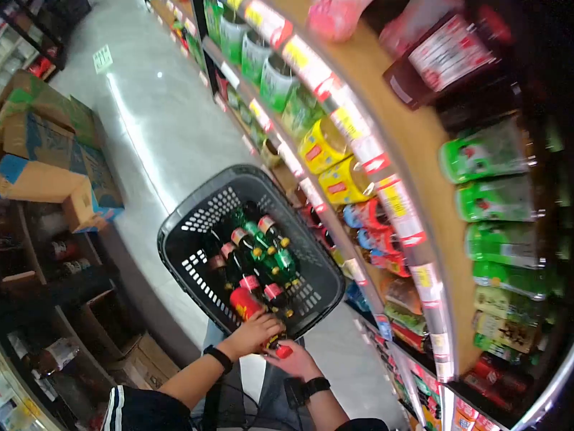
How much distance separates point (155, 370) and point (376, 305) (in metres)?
0.93

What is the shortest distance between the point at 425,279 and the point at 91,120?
4.869 feet

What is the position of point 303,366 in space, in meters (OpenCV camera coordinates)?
(0.041, 0.324, 0.398)

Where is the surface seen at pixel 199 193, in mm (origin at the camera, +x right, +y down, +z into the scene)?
(-238, -63, 572)

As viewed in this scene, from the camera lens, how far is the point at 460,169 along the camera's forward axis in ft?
0.80

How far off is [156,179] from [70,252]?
2.085 feet

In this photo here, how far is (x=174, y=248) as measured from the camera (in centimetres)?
57.7

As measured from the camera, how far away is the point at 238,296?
1.830 feet

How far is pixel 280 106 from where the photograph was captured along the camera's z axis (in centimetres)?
49.1

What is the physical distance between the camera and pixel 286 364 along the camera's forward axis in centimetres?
42.5

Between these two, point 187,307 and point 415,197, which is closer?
point 415,197

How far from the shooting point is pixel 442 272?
0.27m

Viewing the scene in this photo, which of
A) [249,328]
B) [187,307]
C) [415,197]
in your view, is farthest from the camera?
[187,307]

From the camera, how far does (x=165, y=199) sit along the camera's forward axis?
973 mm

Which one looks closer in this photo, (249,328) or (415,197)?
(415,197)

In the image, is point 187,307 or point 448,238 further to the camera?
point 187,307

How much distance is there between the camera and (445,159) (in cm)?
26.1

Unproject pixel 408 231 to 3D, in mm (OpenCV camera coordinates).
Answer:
(171, 22, 277)

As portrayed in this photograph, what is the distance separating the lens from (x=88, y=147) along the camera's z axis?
69.5 centimetres

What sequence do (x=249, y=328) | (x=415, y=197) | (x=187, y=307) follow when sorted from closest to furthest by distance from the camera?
(x=415, y=197) < (x=249, y=328) < (x=187, y=307)

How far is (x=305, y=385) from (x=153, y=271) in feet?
2.89

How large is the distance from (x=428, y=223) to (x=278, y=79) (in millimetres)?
376

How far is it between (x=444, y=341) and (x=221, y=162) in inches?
41.50
